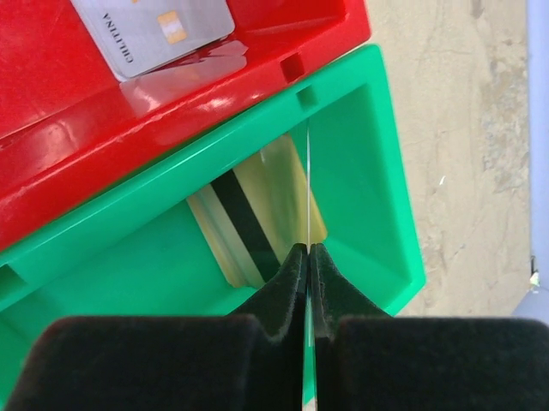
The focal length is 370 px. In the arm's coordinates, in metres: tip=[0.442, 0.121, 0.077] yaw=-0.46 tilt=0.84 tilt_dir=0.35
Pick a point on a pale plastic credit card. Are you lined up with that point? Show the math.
Pale plastic credit card: at (147, 32)
Going straight down, the gripper lands at: (244, 214)
Offset right in the image ≈ -0.036 m
Offset up in the image ≈ 0.082 m
Image right, in the arm's axes = (cos(yaw), sin(yaw)) = (cos(-0.46), sin(-0.46)) = (0.896, -0.444)
Image up, in the arm's axes = (-sin(yaw), cos(yaw)) = (0.444, 0.896)
Move = offset right · image right + offset up · image up = -0.036 · (0.896, -0.444) + 0.082 · (0.444, 0.896) = (0.004, 0.089) m
New position = tip + move = (0.442, 0.121) + (0.004, 0.089) = (0.446, 0.210) m
Distance to move = √(0.004² + 0.089²) = 0.089 m
Lined up (within 0.02 m)? 0.089 ≥ 0.02, so no
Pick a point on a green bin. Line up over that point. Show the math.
Green bin: at (119, 259)
Going straight down, the gripper lands at: (244, 214)
Offset right in the image ≈ -0.058 m
Offset up in the image ≈ -0.013 m
Image right, in the arm's axes = (cos(yaw), sin(yaw)) = (cos(-0.46), sin(-0.46)) = (0.896, -0.444)
Image up, in the arm's axes = (-sin(yaw), cos(yaw)) = (0.444, 0.896)
Move = offset right · image right + offset up · image up = -0.058 · (0.896, -0.444) + (-0.013) · (0.444, 0.896) = (-0.058, 0.014) m
New position = tip + move = (0.442, 0.121) + (-0.058, 0.014) = (0.384, 0.135) m
Distance to move = √((-0.058)² + 0.014²) = 0.060 m
Lined up before the move (within 0.02 m)? 0.060 ≥ 0.02, so no
